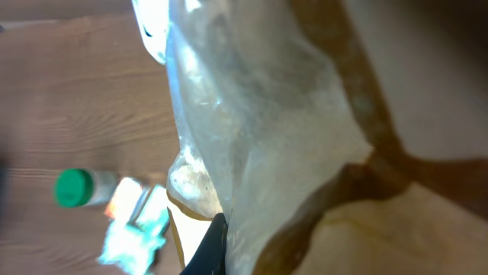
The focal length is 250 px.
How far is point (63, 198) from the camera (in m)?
0.420
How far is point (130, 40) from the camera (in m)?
0.550
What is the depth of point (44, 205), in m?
0.539
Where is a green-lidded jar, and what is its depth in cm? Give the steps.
Location: (85, 186)
Opposite edges: (85, 169), (85, 205)
Apparent span = 205 − 169 = 36 px
True span ≈ 6.2 cm
Depth = focal length × true span / apparent span = 250 × 6.2 / 36 = 43.1 cm
